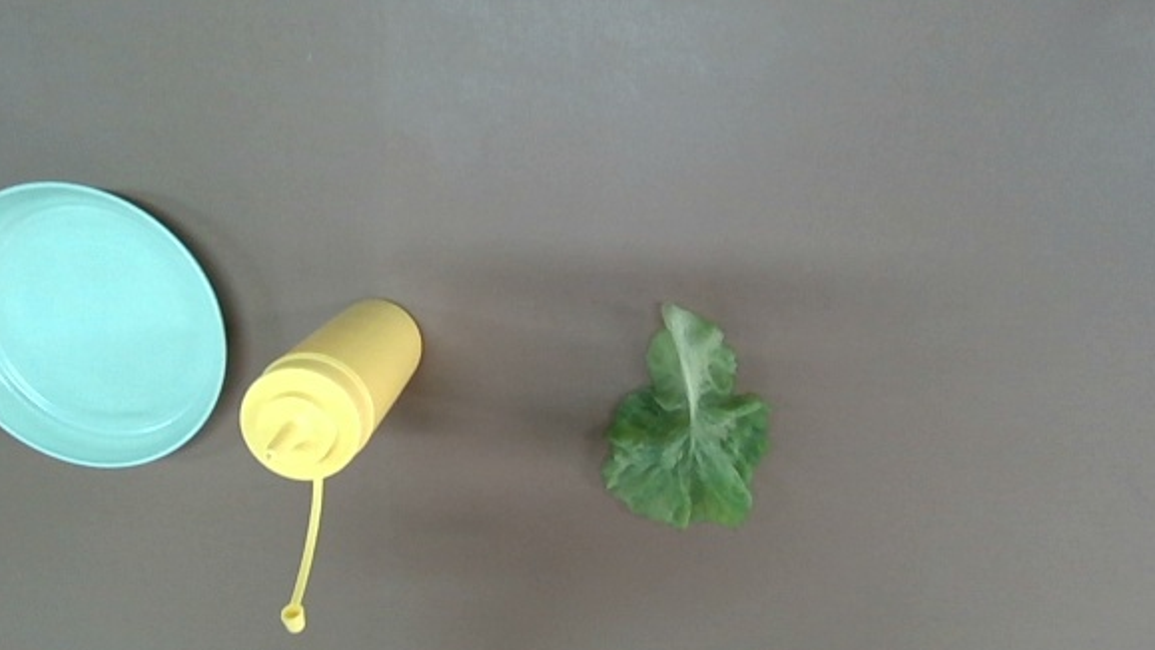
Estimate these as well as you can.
If the leaf is nudged a bit to the left in the camera view, does the horizontal gap between it and the yellow mustard bottle near <318, 403> shrink?
Yes.
Between saying the yellow mustard bottle near <318, 403> is on the photo's right and saying it is on the photo's left, which is accurate, the second or the first?
The second.
Which side of centre, right or left, is the only one the mint-green plate near <78, 322> is present in?
Left.
